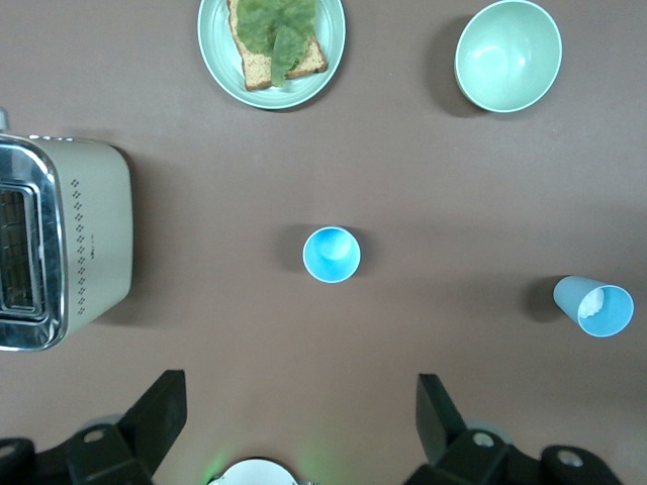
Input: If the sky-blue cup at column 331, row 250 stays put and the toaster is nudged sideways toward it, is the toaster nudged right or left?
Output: right
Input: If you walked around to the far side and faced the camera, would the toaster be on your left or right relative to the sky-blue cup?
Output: right
